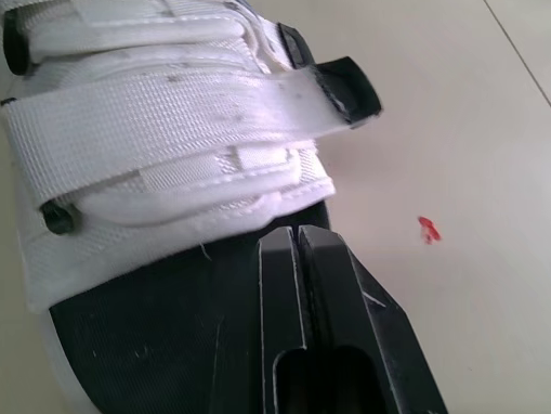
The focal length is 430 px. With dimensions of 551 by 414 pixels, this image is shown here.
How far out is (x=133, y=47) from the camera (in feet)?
0.380

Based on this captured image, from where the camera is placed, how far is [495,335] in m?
0.175

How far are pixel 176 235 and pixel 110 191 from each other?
0.018m

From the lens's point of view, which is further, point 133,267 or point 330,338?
point 133,267

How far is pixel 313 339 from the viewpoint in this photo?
0.209ft

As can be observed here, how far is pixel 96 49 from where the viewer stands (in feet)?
0.368

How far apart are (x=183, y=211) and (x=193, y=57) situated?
0.049 metres

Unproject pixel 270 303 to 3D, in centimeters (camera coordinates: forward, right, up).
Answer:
(6.6, -0.1, -1.5)

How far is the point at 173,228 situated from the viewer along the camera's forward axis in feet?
0.325

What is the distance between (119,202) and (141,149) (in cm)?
1.3

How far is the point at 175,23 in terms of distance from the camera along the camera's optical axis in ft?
0.398

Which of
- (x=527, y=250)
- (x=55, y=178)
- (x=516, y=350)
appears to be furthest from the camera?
(x=527, y=250)

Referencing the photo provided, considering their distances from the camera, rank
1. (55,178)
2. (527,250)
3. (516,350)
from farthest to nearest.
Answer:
1. (527,250)
2. (516,350)
3. (55,178)

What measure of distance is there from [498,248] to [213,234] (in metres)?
0.158

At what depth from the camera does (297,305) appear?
0.217ft

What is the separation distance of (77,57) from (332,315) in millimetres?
97

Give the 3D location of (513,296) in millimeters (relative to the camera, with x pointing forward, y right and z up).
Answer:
(189, 106, -40)

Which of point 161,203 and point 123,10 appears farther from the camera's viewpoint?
point 123,10

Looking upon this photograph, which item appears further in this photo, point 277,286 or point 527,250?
point 527,250

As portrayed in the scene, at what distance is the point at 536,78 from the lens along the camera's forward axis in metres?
0.315

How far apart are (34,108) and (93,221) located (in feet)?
0.098

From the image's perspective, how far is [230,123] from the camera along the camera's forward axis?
11.0 centimetres

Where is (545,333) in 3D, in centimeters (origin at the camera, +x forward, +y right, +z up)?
(18.4, 11.7, -5.5)
